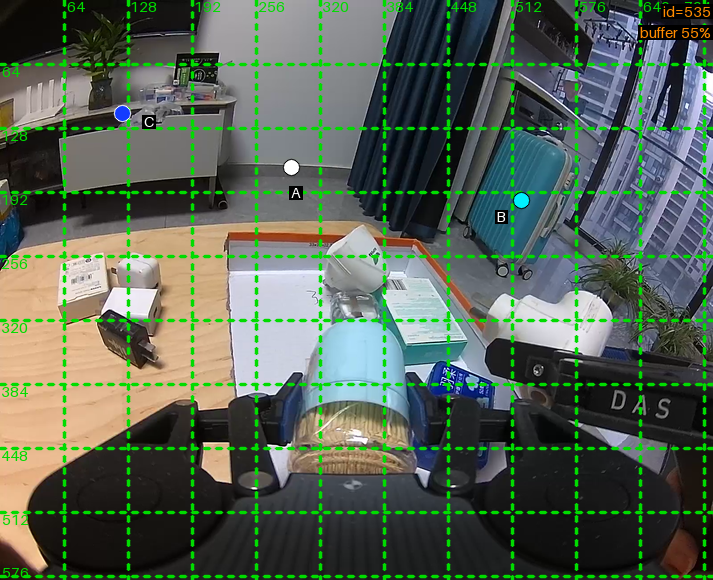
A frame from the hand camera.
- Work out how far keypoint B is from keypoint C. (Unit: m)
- around 1.573 m
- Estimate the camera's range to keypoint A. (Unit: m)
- around 1.642 m
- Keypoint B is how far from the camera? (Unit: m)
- around 1.210 m
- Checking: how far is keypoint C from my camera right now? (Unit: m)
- around 0.815 m
